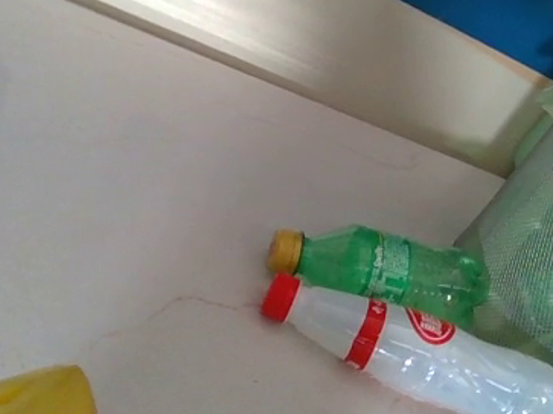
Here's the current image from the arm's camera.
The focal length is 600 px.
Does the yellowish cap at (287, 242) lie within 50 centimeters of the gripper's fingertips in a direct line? yes
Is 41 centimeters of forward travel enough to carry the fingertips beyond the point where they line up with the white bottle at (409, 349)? yes
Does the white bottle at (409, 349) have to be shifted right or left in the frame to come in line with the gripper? left
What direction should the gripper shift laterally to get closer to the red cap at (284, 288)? left
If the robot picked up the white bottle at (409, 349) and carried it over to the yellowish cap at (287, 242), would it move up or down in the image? up
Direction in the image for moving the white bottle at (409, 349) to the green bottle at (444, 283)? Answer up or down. up
